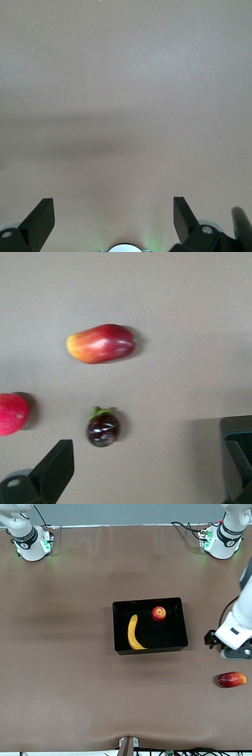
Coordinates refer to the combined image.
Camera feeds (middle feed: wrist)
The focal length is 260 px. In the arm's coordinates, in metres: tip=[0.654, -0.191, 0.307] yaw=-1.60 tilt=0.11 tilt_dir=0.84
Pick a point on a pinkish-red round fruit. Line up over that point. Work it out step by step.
Pinkish-red round fruit: at (3, 413)
Going straight down, the gripper lands at: (173, 388)
Gap right in the image ≈ -0.293 m
Gap up in the image ≈ -0.033 m
Image right, in the arm's axes = (cos(yaw), sin(yaw)) = (cos(-1.60), sin(-1.60)) = (-0.029, -1.000)
Image up, in the arm's axes = (-sin(yaw), cos(yaw)) = (1.000, -0.029)
Move = gap right × image right + gap up × image up = -0.293 × (-0.029, -1.000) + (-0.033) × (1.000, -0.029) = (-0.025, 0.294) m
New position = tip + move = (0.654, -0.191) + (-0.025, 0.294) = (0.629, 0.103) m
Distance to move = √((-0.025)² + 0.294²) = 0.295 m
Lined up before the move (within 0.02 m)? 0.295 ≥ 0.02, so no
